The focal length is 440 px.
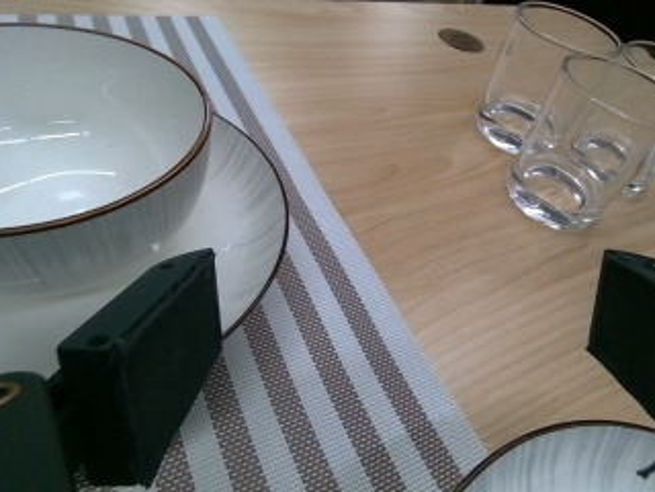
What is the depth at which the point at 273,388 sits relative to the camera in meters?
0.181

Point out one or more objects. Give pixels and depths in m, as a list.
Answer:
- striped placemat [342, 349]: 0.196 m
- bowl [44, 144]: 0.194 m

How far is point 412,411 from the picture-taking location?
182 millimetres

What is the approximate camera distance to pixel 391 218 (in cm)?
25.5

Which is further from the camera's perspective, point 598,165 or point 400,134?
point 400,134

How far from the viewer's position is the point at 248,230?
21.5cm

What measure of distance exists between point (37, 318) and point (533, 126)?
0.272 metres

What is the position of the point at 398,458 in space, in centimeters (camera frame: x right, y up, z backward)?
(2.8, -8.2, -16.9)

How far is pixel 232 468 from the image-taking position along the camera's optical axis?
160mm

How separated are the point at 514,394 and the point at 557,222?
126 mm

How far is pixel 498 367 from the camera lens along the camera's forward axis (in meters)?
0.201

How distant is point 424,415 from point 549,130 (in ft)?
0.569

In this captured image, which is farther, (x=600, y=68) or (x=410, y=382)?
(x=600, y=68)

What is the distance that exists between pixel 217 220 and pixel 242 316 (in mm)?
80

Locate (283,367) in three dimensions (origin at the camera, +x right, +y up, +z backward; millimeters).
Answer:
(-18, -51, -187)

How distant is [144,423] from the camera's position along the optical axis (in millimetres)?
70

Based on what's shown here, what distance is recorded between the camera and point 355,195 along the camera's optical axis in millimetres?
263

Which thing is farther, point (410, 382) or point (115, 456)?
point (410, 382)
